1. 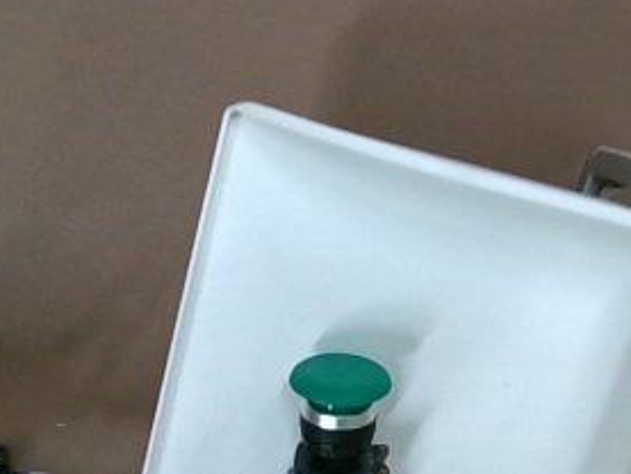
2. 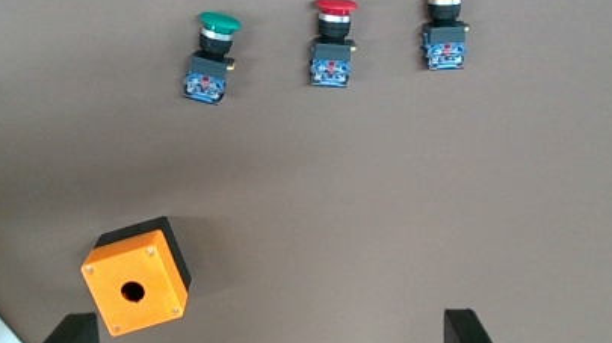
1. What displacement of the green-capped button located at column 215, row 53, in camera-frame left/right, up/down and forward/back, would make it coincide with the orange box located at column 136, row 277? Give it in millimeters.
left by 73 mm; down by 202 mm; forward by 7 mm
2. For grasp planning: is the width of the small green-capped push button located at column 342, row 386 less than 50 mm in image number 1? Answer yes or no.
yes
